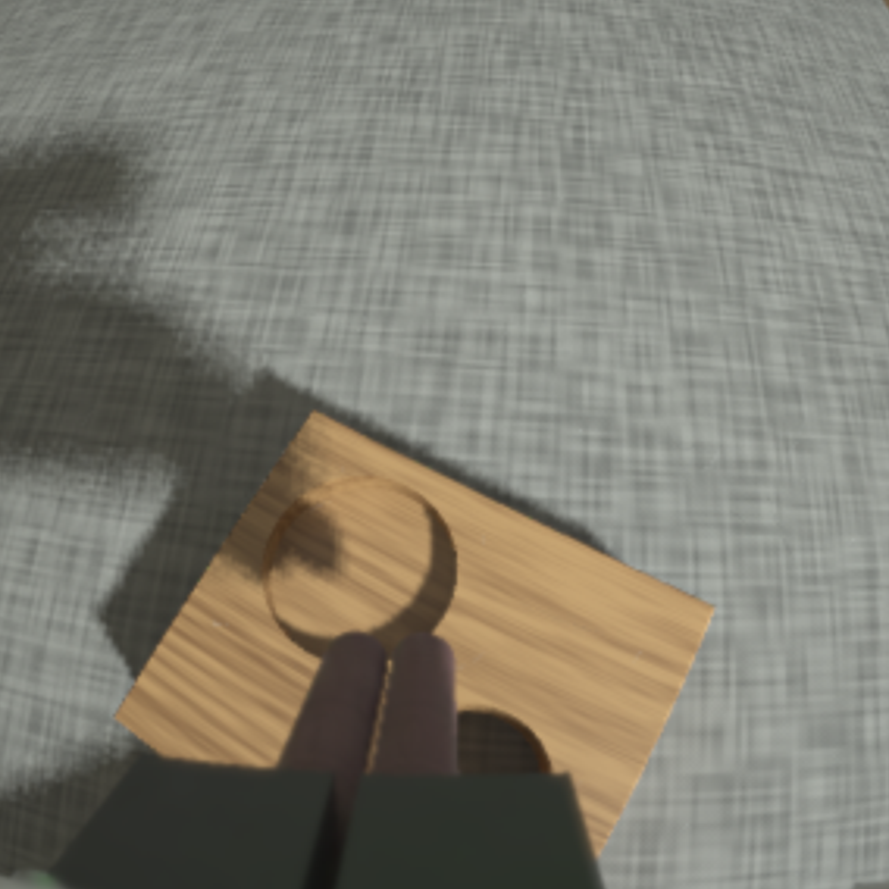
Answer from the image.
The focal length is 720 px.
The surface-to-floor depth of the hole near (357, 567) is 0.8 cm.
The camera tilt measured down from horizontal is 65 degrees.
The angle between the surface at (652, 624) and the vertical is 90 degrees.
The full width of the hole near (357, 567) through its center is 4.3 cm.
